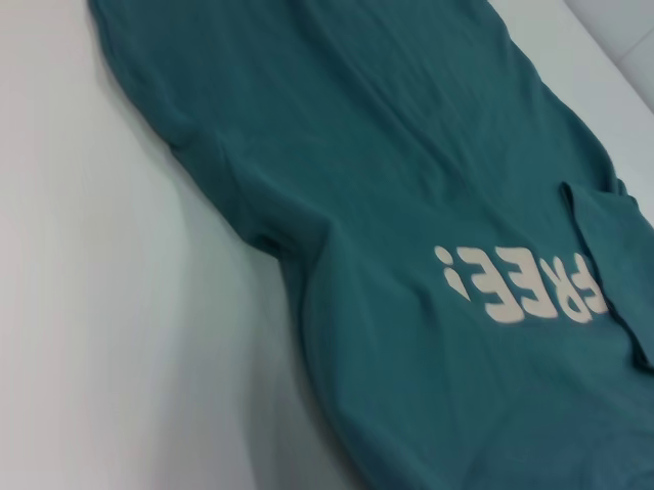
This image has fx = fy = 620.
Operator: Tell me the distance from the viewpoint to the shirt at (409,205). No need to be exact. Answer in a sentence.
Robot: The distance from the camera to the shirt at (409,205) is 39 cm.
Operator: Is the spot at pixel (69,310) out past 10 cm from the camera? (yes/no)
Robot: Yes.
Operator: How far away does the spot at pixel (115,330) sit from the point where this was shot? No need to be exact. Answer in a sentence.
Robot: The spot at pixel (115,330) has a depth from the camera of 23 cm.
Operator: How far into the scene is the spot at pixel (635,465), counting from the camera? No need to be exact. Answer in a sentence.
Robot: The camera sees the spot at pixel (635,465) at a depth of 34 cm.
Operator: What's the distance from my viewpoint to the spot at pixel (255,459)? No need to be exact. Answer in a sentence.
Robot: The distance from the camera to the spot at pixel (255,459) is 23 cm.
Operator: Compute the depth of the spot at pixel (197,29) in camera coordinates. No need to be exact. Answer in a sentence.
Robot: The z-distance from the camera to the spot at pixel (197,29) is 37 cm.
